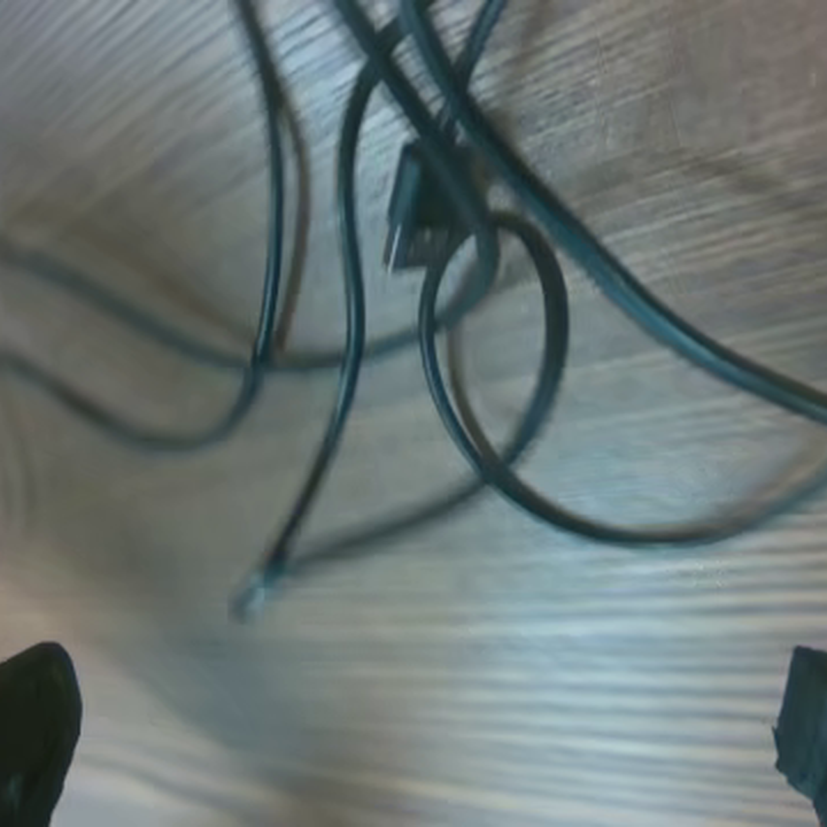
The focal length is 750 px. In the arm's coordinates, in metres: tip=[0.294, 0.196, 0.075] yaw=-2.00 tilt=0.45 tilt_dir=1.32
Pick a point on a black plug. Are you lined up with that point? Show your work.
Black plug: at (426, 228)
Going straight down, the gripper lands at: (615, 395)
Gap right in the image ≈ -0.046 m
Gap up in the image ≈ 0.032 m
Image right, in the arm's axes = (cos(yaw), sin(yaw)) = (cos(-2.00), sin(-2.00)) = (-0.416, -0.909)
Image up, in the arm's axes = (-sin(yaw), cos(yaw)) = (0.909, -0.416)
Move = gap right × image right + gap up × image up = -0.046 × (-0.416, -0.909) + 0.032 × (0.909, -0.416) = (0.048, 0.029) m
Goal = tip + move = (0.294, 0.196) + (0.048, 0.029) = (0.342, 0.225) m
Distance to move = √(0.048² + 0.029²) = 0.056 m
Lined up (within 0.02 m)? 0.056 ≥ 0.02, so no
